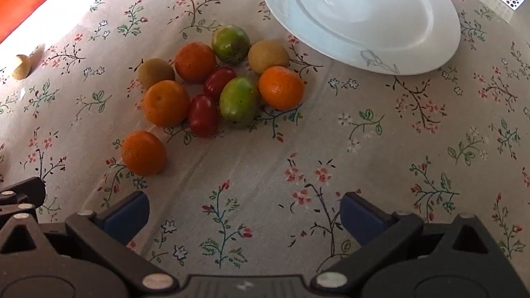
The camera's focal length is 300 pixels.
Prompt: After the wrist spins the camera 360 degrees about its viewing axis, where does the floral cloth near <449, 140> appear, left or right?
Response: right

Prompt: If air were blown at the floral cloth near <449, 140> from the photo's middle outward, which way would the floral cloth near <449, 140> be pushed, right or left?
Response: right

